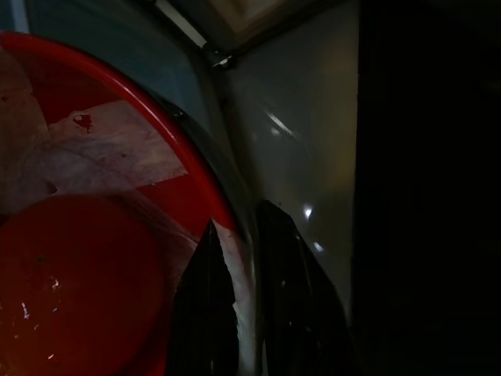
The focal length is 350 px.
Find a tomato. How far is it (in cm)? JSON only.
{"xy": [57, 297], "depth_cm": 9.8}
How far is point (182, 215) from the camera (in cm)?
12.4
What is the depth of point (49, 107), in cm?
11.0
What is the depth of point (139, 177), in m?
0.125
